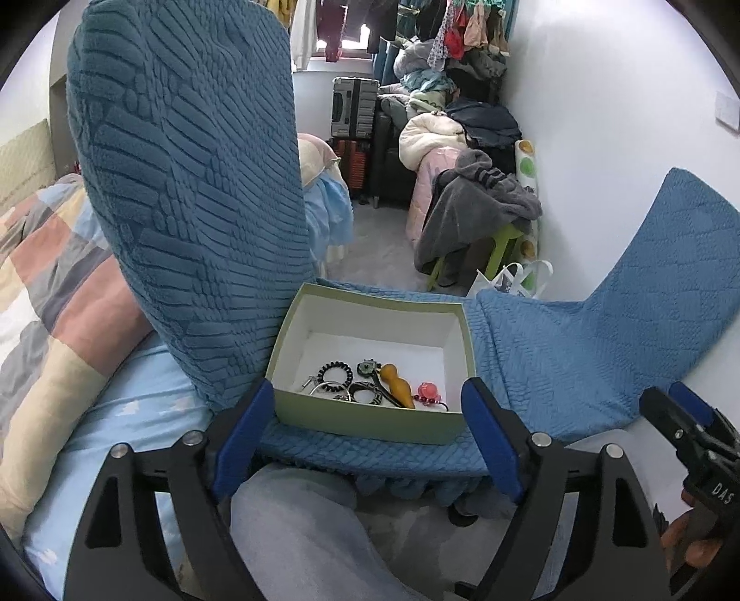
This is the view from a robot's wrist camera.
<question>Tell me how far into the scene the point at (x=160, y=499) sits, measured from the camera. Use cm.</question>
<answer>16 cm</answer>
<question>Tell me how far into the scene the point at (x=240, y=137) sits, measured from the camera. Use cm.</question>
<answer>23 cm</answer>
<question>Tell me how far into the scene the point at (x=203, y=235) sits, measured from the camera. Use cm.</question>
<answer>19 cm</answer>
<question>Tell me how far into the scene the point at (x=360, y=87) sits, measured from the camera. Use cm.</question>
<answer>129 cm</answer>
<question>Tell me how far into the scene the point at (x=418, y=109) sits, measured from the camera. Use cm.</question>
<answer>129 cm</answer>
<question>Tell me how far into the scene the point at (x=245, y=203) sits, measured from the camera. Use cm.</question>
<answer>26 cm</answer>
